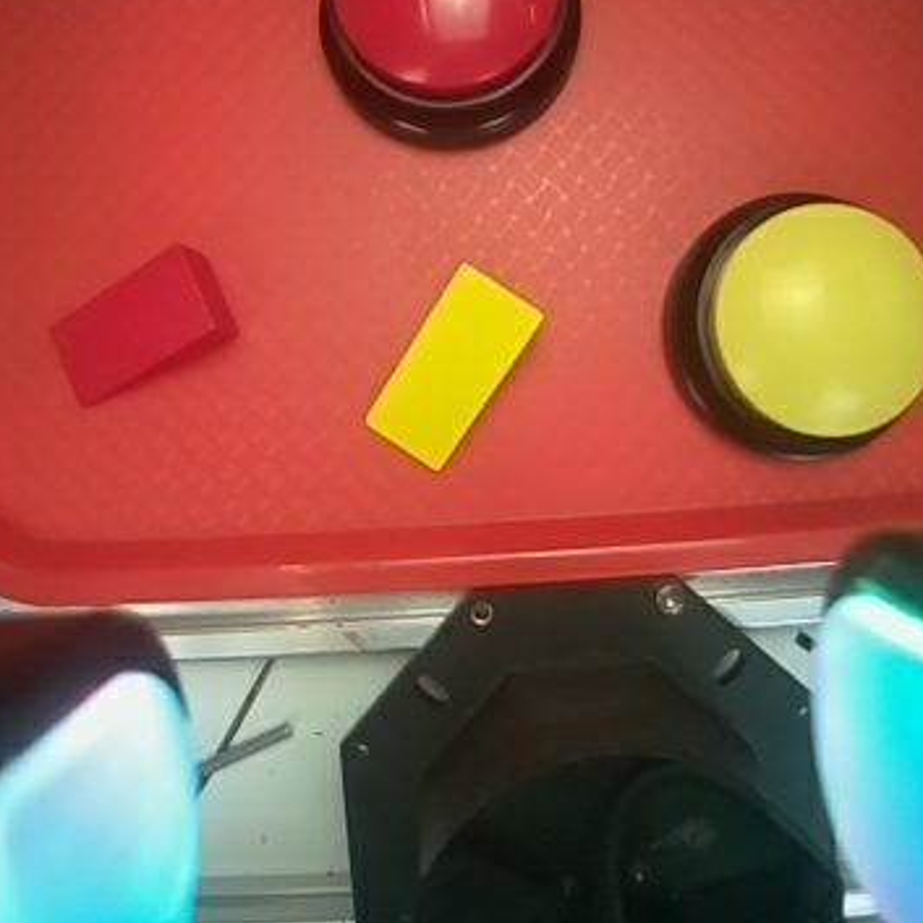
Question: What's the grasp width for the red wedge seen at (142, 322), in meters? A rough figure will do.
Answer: roughly 0.03 meters

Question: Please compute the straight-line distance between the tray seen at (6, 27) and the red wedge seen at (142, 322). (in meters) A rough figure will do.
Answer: Just about 0.12 meters.

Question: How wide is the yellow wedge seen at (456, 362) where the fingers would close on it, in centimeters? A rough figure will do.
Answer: Around 3 centimeters across.

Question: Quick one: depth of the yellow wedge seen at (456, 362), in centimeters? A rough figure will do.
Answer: Roughly 27 centimeters.

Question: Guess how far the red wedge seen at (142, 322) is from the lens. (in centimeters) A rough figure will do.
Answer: That's 27 centimeters.

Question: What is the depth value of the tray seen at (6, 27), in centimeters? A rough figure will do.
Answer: It's roughly 29 centimeters from the lens.

